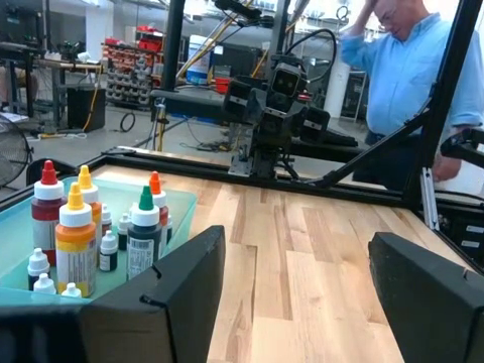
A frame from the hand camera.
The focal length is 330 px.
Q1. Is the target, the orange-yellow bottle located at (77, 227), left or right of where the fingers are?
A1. Left

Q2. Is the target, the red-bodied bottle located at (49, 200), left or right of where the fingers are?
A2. Left

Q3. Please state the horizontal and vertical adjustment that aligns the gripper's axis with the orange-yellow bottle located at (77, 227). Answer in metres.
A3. 0.167m left, then 0.066m down

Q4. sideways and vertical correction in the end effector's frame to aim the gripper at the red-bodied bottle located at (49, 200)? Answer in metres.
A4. 0.202m left, then 0.053m down

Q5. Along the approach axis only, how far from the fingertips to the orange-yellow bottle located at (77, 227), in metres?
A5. 0.137m

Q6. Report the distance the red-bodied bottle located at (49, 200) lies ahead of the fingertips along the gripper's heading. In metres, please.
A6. 0.162m

